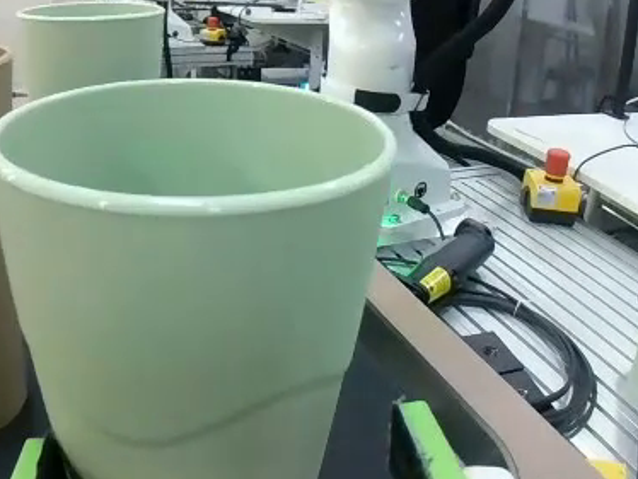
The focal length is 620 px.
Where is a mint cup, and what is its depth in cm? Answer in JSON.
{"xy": [190, 224], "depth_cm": 9.3}
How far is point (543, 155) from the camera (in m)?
0.875
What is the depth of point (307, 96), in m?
0.157
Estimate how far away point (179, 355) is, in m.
0.105
